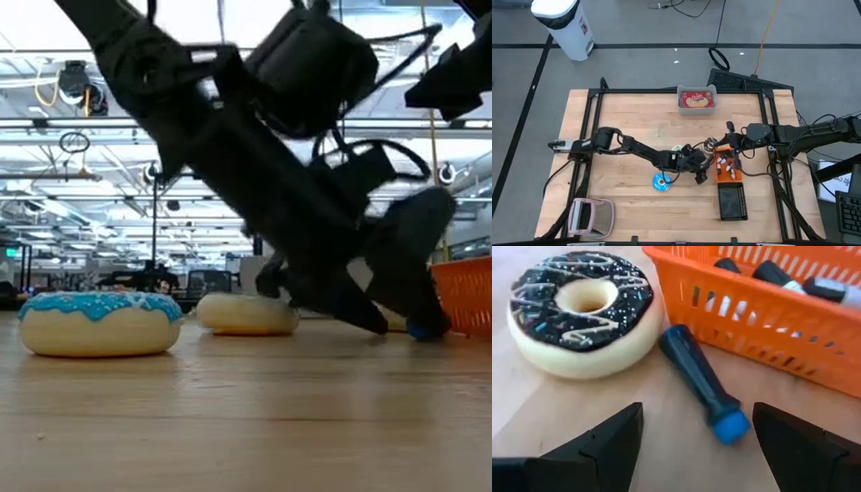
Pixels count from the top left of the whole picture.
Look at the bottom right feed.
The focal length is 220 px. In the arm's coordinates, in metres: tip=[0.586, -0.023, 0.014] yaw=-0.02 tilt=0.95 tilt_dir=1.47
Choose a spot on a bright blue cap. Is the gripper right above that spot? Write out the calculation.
Bright blue cap: pixel (731, 428)
Where the gripper would land: (697, 409)
Error right in the picture: about 0.014 m
Error up in the picture: about -0.012 m
Picture right, in the arm's axes = (cos(yaw), sin(yaw)) = (cos(-0.02), sin(-0.02)) = (1.000, -0.020)
Picture up, in the arm's axes = (-sin(yaw), cos(yaw)) = (0.020, 1.000)
Move = error right * picture right + error up * picture up = 0.014 * (1.000, -0.020) + (-0.012) * (0.020, 1.000) = (0.014, -0.012) m
Goal = tip + move = (0.586, -0.023) + (0.014, -0.012) = (0.600, -0.035) m
Length of the move = sqrt(0.014^2 + (-0.012)^2) = 0.018 m
Lined up (within 0.02 m)? 0.018 < 0.02, so yes
